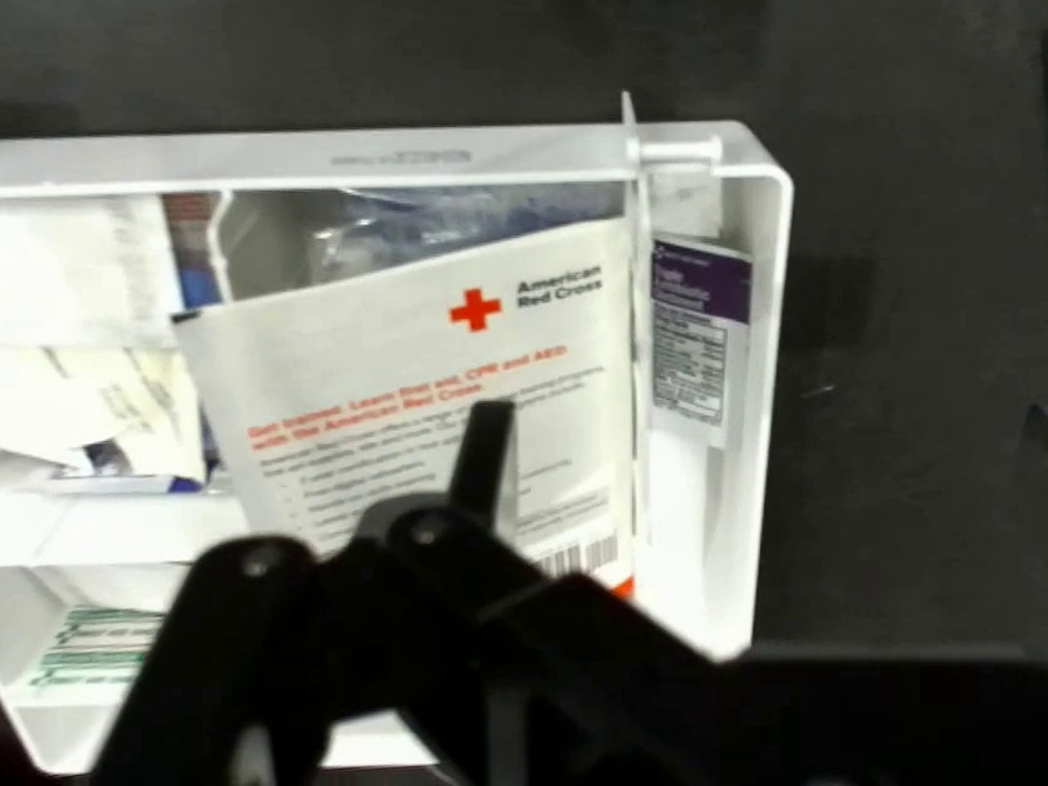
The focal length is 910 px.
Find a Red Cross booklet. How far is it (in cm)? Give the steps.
Position in the image: (401, 351)
Endpoints: (203, 408), (630, 402)
Size in the image = √((630 − 203)² + (408 − 402)²) = 427 px
Actual size ≈ 10.2 cm
Distance from the camera = focal length × actual size / size in the image = 910 × 10.2 / 427 = 21.7 cm
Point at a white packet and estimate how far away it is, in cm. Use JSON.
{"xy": [8, 277], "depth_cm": 21.0}
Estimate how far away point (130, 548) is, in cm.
23.7
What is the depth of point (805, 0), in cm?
21.5
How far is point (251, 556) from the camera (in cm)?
10.3
